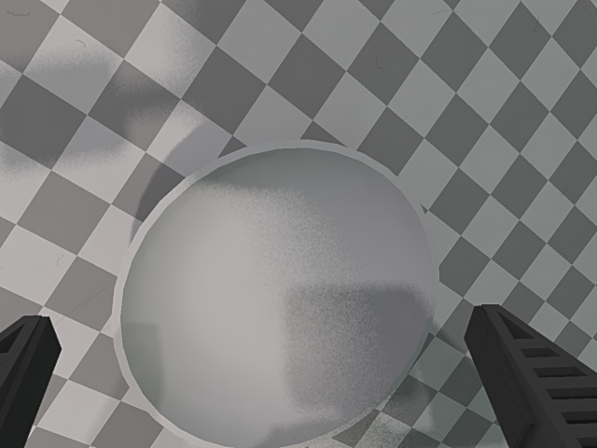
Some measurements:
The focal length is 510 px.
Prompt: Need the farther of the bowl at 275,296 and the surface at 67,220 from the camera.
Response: The bowl at 275,296.

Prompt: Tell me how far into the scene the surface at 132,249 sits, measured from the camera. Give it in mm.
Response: Approximately 174 mm.

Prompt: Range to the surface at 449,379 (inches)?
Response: Approximately 10.9 in.

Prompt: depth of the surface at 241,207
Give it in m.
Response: Approximately 0.207 m.

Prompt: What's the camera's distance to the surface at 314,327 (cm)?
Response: Approximately 23.5 cm.

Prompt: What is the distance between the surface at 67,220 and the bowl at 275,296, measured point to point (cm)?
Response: Approximately 9.0 cm.

